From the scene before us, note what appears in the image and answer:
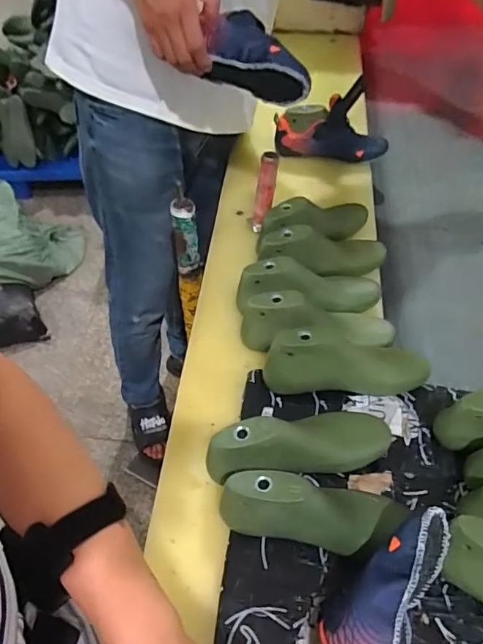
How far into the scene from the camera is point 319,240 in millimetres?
732

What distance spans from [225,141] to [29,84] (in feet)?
4.655

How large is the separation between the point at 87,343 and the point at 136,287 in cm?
76.6

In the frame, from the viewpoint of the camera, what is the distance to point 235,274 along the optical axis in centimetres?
78.3

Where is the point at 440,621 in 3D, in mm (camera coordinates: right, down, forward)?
(187, 286, 422)

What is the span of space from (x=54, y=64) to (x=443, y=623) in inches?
36.51

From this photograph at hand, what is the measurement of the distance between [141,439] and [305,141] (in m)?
0.838

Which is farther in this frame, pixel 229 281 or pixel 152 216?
pixel 152 216

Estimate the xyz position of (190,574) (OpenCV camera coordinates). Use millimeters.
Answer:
(-54, 267, 471)

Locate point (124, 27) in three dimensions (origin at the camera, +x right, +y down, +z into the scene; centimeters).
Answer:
(-16.6, -39.4, 77.7)

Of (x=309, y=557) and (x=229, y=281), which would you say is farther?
(x=229, y=281)

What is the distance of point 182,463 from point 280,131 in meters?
0.706

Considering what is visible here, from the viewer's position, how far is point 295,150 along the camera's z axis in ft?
3.379

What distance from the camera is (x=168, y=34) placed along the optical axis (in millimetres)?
716

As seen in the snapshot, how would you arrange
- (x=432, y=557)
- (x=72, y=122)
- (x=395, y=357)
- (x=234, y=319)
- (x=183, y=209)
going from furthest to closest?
(x=72, y=122) > (x=183, y=209) > (x=234, y=319) > (x=395, y=357) > (x=432, y=557)

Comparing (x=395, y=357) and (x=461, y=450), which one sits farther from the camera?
(x=395, y=357)

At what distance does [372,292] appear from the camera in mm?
728

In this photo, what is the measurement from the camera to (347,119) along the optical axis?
1029 millimetres

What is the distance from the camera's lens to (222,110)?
828 millimetres

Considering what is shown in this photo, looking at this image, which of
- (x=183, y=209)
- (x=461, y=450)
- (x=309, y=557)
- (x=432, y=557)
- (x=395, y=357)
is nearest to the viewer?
(x=432, y=557)

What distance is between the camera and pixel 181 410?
0.612 meters

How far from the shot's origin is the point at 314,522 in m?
0.436

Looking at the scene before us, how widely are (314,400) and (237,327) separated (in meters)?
0.170
